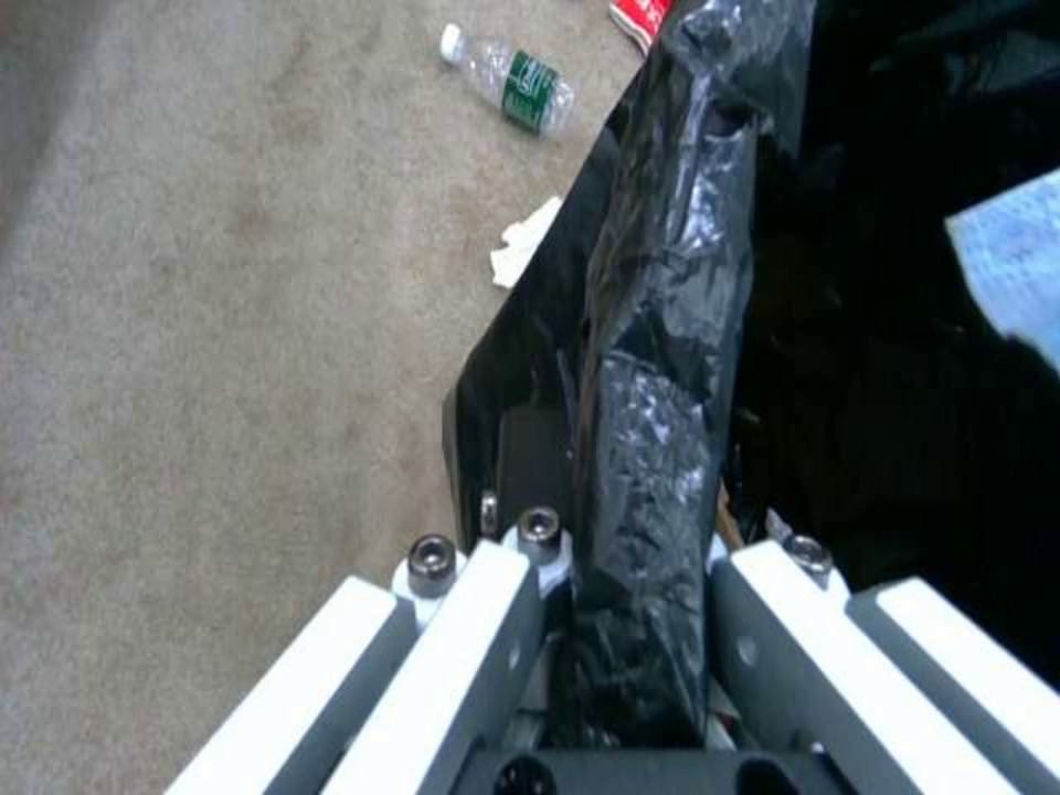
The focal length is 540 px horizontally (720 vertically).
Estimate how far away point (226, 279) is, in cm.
52.7
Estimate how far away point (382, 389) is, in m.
0.537
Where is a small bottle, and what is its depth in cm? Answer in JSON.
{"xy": [517, 84], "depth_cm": 64.8}
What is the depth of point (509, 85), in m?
0.652
